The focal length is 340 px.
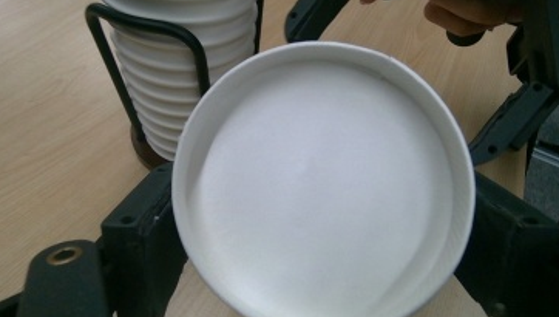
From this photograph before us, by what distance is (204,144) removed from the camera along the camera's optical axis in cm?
7.5

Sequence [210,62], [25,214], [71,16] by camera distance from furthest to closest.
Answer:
[71,16]
[25,214]
[210,62]

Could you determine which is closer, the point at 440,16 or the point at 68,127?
the point at 440,16

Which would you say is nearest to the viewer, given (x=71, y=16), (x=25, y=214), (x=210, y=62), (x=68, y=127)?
(x=210, y=62)

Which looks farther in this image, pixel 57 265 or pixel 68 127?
pixel 68 127

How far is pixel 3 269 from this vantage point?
7.99 inches

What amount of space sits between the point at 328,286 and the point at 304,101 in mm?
40

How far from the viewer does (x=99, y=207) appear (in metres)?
0.235

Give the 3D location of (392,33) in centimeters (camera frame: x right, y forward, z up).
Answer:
(13.9, 41.2, 15.3)

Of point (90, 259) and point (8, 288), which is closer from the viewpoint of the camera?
point (90, 259)

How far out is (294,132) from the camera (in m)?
0.075

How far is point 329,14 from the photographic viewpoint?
0.525 ft

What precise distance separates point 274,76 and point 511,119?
0.098m

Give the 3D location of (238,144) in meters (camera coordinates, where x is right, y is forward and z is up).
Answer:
(-0.009, 0.076, 0.003)

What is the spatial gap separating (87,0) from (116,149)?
9.67 inches

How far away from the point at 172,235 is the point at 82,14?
404mm

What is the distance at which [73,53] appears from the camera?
0.336m

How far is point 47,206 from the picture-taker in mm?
232

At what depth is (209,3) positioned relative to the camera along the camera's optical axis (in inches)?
6.38

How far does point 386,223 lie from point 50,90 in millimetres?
335

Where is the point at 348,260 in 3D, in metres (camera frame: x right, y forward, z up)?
(0.015, 0.072, -0.022)

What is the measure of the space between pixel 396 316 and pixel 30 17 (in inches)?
18.35

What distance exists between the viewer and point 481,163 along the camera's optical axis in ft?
0.405
